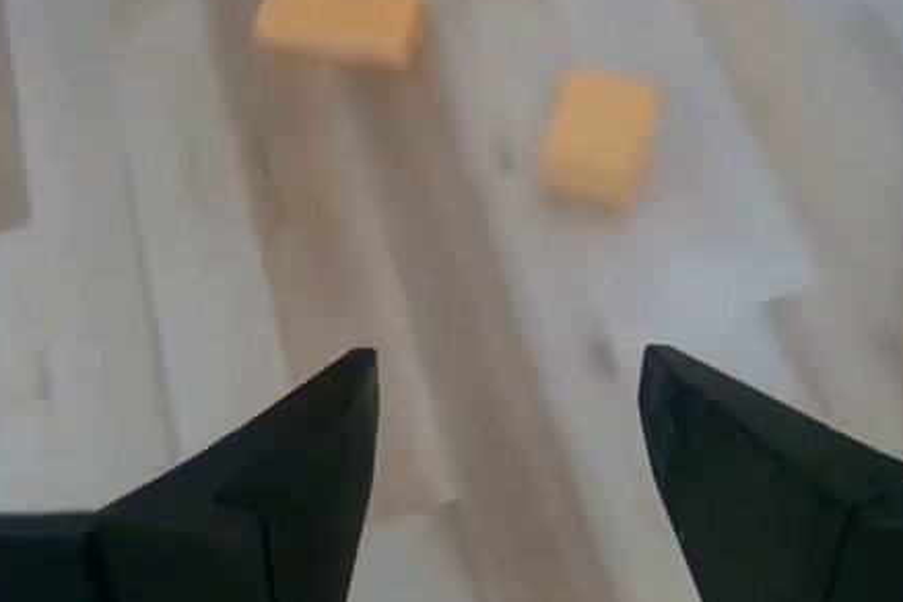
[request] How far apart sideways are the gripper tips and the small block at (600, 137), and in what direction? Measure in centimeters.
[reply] 3.5 centimeters right
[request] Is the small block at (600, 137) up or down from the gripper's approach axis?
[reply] up
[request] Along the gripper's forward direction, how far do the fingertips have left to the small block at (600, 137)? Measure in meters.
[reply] 0.104 meters
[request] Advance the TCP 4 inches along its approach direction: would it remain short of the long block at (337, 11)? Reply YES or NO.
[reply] YES
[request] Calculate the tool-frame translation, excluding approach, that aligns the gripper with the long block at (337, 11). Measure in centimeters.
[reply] 5.1 centimeters left / 5.7 centimeters up
